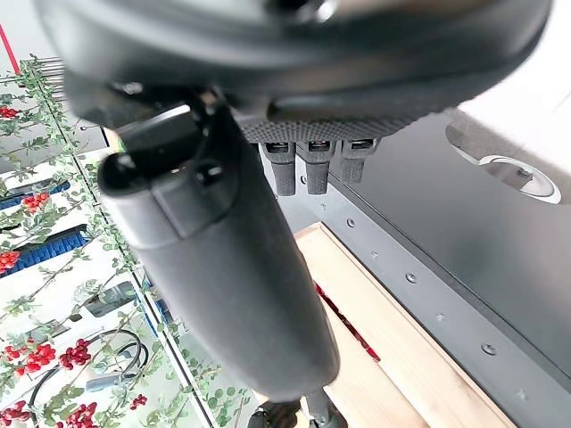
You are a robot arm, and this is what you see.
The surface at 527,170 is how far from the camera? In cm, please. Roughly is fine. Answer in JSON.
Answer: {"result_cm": 45}
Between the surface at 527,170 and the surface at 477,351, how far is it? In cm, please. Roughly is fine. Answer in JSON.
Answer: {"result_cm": 35}
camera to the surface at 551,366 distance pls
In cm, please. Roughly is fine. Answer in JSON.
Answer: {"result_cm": 24}
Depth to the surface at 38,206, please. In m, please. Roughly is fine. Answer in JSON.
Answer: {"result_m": 1.08}
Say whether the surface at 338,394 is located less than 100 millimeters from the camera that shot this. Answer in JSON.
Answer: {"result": false}
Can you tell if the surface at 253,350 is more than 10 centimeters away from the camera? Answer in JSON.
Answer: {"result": false}
